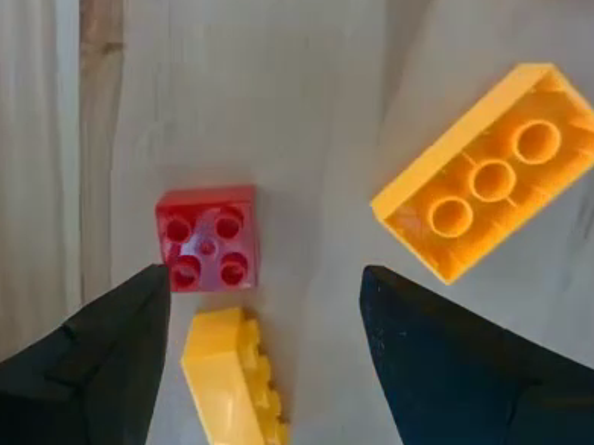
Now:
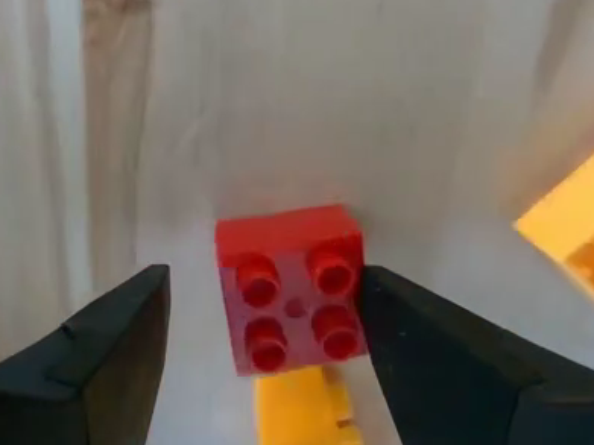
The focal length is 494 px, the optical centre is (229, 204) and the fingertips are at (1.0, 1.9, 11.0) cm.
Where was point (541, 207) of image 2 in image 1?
[386, 190]
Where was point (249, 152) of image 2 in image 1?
[187, 147]
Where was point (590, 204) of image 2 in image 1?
[406, 185]
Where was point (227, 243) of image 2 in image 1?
[165, 204]
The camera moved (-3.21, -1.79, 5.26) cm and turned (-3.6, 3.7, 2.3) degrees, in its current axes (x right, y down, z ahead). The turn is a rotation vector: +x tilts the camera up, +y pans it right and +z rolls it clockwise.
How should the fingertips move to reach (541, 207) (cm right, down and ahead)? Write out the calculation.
In image 1: (386, 190)
Lens distortion: small
Without the rotation = (386, 190) rotated by (3.6, -3.7, -2.3) degrees = (351, 154)
Disparity in x = 351 - 541 = -190 px
Pixels from centre = 351 - 229 = 122 px
Depth = (focal length * move right - pixels from centre * move ahead) / disparity = (494 * (-3.21) - 122 * 5.26) / (-190) = (-1585.74 - 641.72) / (-190) = -2227.46 / (-190) = 11.7 cm
Right of the camera = (x - centre x) * depth / focal length = (541 - 229) * 11.7 / 494 = 7.4 cm
Down from the camera = (y - centre y) * depth / focal length = (207 - 204) * 11.7 / 494 = 0.1 cm
From the fingertips = (right, down, depth) - fingertips = (7.4, 0.1, 11.7) - (1.0, 1.9, 11.0) = (6.4, -1.8, 0.7) cm
Between the fingers? no
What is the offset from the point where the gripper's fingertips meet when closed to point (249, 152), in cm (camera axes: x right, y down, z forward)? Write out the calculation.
In image 1: (187, 147)
Lens distortion: small
Without the rotation = (187, 147) rotated by (3.6, -3.7, -2.3) degrees = (151, 117)
Disparity in x = 151 - 249 = -98 px
Pixels from centre = 151 - 229 = -78 px
Depth = (focal length * move right - pixels from centre * move ahead) / disparity = (494 * (-3.21) - (-78) * 5.26) / (-98) = (-1585.74 - (-410.28)) / (-98) = -1175.46 / (-98) = 12.0 cm
Right of the camera = (x - centre x) * depth / focal length = (249 - 229) * 12.0 / 494 = 0.5 cm
Down from the camera = (y - centre y) * depth / focal length = (152 - 204) * 12.0 / 494 = -1.3 cm
From the fingertips = (right, down, depth) - fingertips = (0.5, -1.3, 12.0) - (1.0, 1.9, 11.0) = (-0.5, -3.2, 1.0) cm
Between the fingers? no
